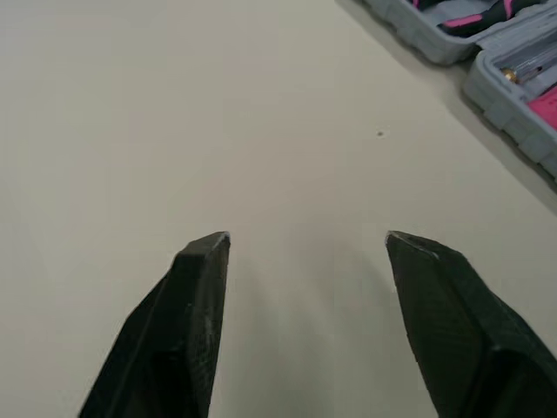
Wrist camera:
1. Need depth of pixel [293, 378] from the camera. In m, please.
~0.120 meters
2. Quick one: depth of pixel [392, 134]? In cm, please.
~18.4 centimeters
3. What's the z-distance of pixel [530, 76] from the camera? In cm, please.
~21.0 centimeters
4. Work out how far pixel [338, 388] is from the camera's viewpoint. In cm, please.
~11.8 centimeters
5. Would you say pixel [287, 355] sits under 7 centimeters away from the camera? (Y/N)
N
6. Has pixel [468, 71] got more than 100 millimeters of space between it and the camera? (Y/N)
Y
